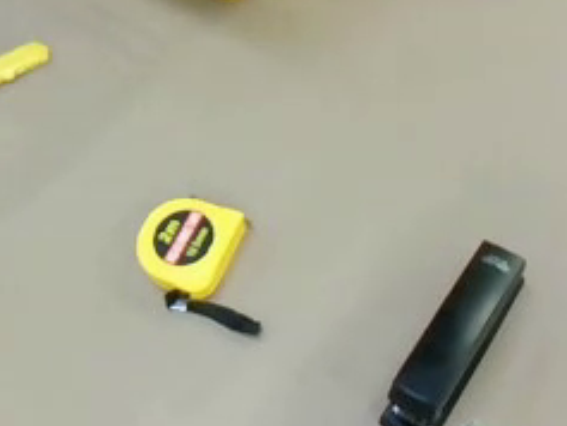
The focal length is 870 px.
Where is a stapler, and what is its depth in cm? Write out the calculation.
Position in the image: (453, 341)
Endpoints: (426, 329), (478, 359)
Span in the image = √((478 − 426)² + (359 − 329)²) = 60 px
True span ≈ 3.2 cm
Depth = focal length × true span ÷ span in the image = 870 × 3.2 ÷ 60 = 46.4 cm
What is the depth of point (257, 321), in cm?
50.9
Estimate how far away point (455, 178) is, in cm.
53.7
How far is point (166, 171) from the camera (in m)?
0.583
